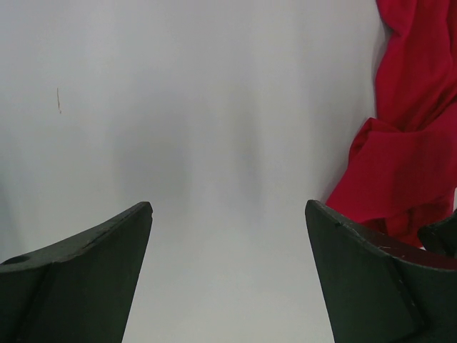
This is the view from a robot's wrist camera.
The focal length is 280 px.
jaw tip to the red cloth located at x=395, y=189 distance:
22 centimeters
